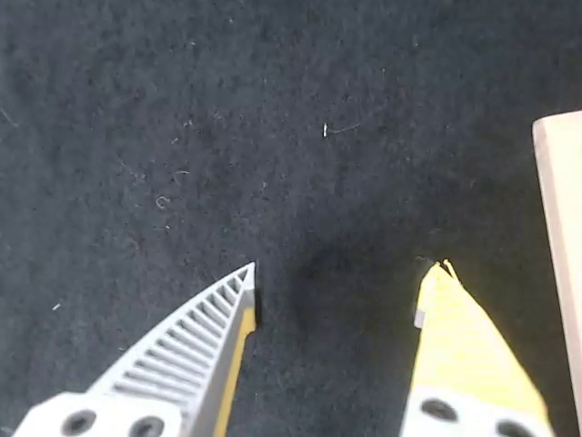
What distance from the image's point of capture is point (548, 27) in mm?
133

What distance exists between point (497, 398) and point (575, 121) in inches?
3.76

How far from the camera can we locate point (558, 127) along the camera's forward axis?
0.129 metres

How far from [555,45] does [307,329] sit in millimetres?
123

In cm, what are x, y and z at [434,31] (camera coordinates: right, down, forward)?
(5.0, -6.0, 13.7)

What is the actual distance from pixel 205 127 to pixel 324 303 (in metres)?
0.074

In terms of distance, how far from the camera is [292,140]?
14.2 centimetres

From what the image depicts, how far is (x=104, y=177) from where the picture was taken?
0.150 metres

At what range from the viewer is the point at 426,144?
0.449ft

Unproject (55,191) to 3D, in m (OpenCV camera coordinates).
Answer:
(-0.083, -0.008, 0.152)

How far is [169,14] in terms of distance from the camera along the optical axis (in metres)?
0.148

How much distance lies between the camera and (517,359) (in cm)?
13.3

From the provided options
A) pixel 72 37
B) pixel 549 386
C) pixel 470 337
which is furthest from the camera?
pixel 72 37

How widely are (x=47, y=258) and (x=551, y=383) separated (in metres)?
0.177

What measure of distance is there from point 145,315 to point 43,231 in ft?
0.163

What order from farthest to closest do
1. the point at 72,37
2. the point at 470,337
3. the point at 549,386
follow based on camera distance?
the point at 72,37 > the point at 549,386 > the point at 470,337

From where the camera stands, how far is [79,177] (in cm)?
15.1

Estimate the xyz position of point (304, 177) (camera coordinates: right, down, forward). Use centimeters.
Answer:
(0.8, -1.2, 14.2)

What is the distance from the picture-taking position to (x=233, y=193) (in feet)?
0.474

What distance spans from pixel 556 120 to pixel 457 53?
37 millimetres

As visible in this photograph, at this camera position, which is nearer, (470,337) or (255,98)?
(470,337)

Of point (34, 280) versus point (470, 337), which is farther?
point (34, 280)
